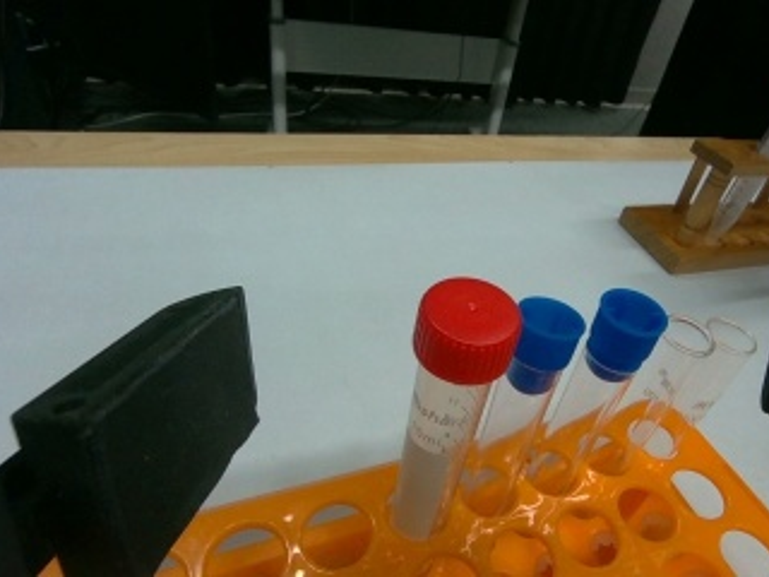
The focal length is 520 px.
Input: Going by the picture, should the blue-capped tube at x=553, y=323 be shifted right or left to make it less off-centre?
A. left B. right
Output: A.
Input: Which side of the image centre has room free of the blue-capped tube, left or right?
A. left B. right
Output: A.
Input: Is the strip of image to the left of the blue cap at x=630, y=320 wider than the strip to its right?
A. no B. yes
Output: B.
